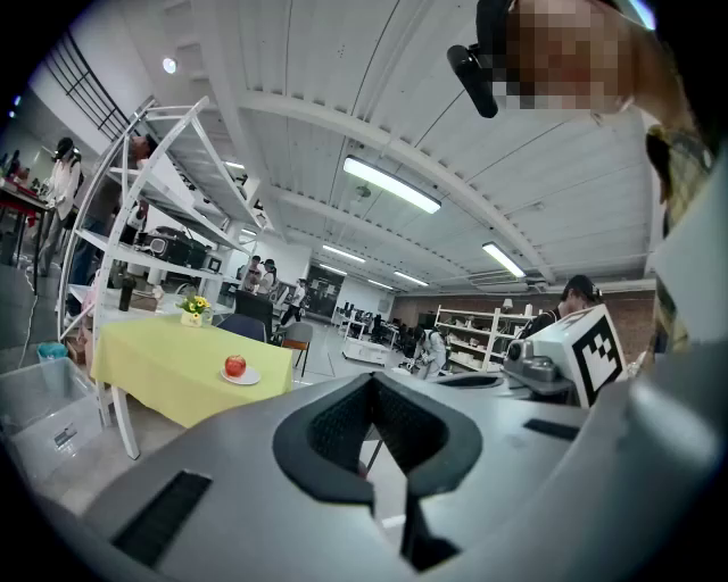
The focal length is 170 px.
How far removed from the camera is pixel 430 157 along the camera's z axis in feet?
5.06

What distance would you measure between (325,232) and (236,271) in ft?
11.23

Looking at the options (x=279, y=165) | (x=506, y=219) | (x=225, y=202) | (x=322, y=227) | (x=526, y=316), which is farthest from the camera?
(x=322, y=227)

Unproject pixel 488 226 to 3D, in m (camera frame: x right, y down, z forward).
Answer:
(1.904, -0.980, 2.270)

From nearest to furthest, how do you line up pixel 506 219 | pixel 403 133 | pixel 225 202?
pixel 403 133 → pixel 225 202 → pixel 506 219

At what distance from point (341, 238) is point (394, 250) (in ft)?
4.87

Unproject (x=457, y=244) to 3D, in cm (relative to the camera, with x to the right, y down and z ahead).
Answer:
(181.2, -88.4, 312.5)

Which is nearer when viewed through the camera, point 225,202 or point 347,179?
point 225,202

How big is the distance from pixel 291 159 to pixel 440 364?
4.19 meters

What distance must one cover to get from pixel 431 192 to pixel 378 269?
3.17 meters

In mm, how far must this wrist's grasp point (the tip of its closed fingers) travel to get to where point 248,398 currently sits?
594

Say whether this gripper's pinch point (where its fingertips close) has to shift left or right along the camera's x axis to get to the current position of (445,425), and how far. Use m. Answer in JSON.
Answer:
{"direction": "right", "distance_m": 0.022}

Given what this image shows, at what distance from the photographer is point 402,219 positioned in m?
3.00

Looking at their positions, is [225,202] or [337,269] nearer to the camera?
[225,202]

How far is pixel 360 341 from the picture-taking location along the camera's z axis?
3.85 m

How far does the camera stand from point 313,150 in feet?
6.19

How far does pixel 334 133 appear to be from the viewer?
156.3cm

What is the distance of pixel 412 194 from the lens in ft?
5.83

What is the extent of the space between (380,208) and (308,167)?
4.478 ft

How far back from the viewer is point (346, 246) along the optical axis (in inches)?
196.81

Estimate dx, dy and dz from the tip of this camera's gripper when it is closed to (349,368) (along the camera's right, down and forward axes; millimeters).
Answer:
(-331, 1491, 3033)

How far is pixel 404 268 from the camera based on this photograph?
4.98 m

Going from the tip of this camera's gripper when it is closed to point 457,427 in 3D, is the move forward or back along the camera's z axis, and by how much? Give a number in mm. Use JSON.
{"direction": "back", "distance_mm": 61}

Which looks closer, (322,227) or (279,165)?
(279,165)

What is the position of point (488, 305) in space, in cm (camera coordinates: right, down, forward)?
(314.8, 41.1, 388.9)

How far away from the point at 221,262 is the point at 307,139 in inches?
73.73

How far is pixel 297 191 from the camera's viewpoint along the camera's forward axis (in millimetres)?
2969
